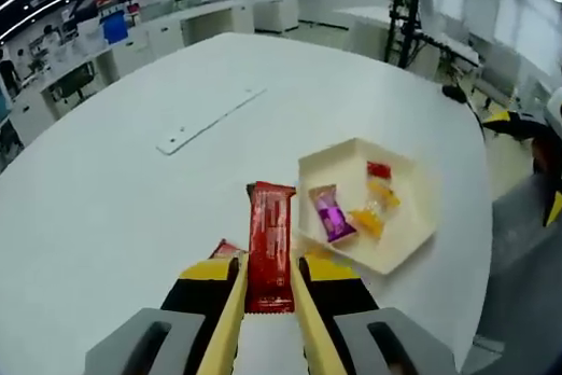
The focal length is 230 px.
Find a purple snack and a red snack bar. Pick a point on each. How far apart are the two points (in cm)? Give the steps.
Purple snack: at (338, 228), depth: about 25.7 cm
Red snack bar: at (268, 290), depth: about 10.4 cm
Offset in the image plane: about 8.8 cm
Depth offset = 25.7 - 10.4 = 15.3 cm
Total distance = sqrt(offset in the image plane^2 + depth offset^2) = sqrt(8.8^2 + 15.3^2) = 17.7 cm
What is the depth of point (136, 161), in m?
0.394
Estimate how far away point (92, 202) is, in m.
0.325
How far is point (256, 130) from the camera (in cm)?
43.5
